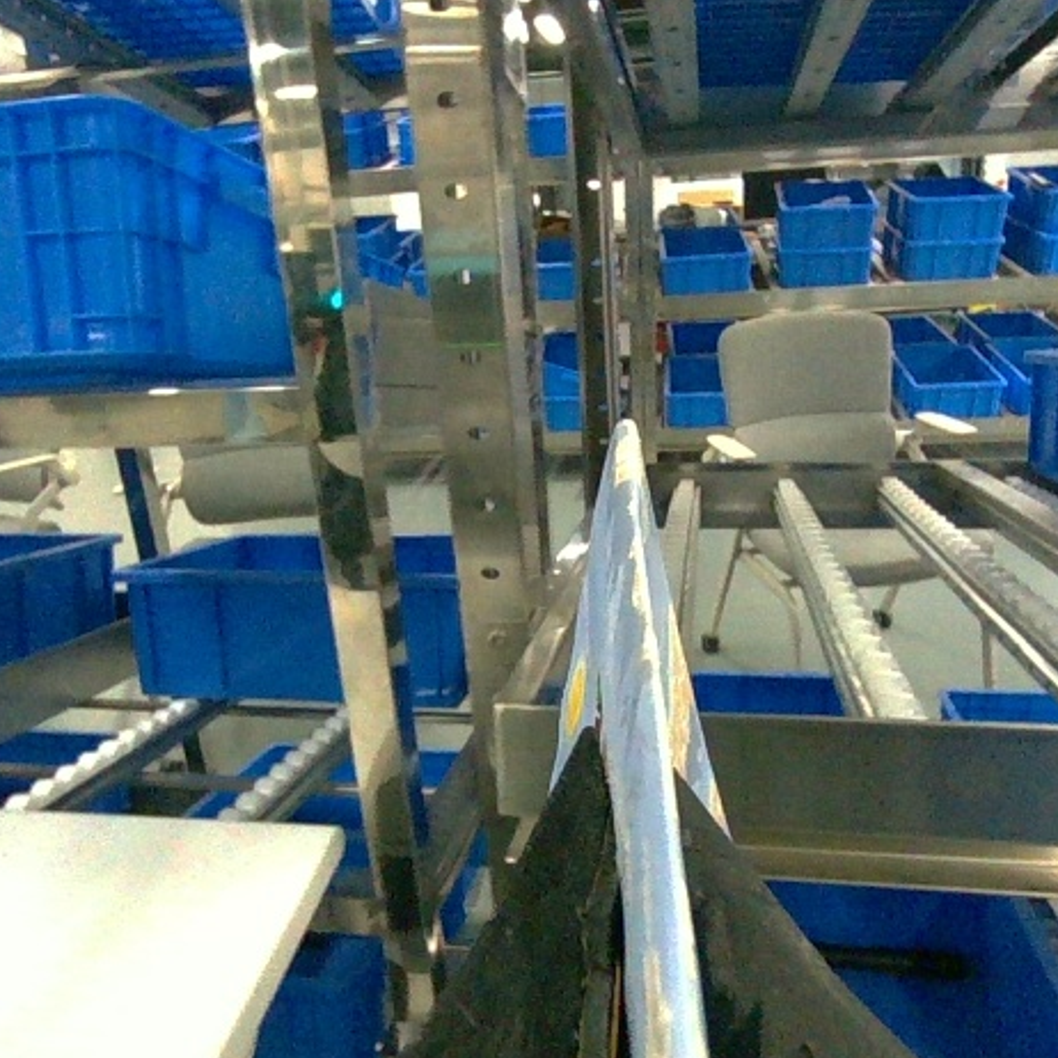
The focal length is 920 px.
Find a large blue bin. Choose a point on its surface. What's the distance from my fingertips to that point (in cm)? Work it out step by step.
Where the fingertips would meet: at (612, 748), depth: about 10.1 cm
Large blue bin: at (72, 243), depth: about 58.4 cm
Ahead = object depth - fingertip depth = 58.4 - 10.1 = 48.3 cm
Right of the fingertips: about -30.3 cm
Down from the fingertips: about -21.3 cm
Distance = sqrt(ahead^2 + right^2 + down^2) = sqrt(48.3^2 + (-30.3)^2 + (-21.3)^2) = 60.9 cm
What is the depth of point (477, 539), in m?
0.617
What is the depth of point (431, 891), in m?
0.731
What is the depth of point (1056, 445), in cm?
114.7
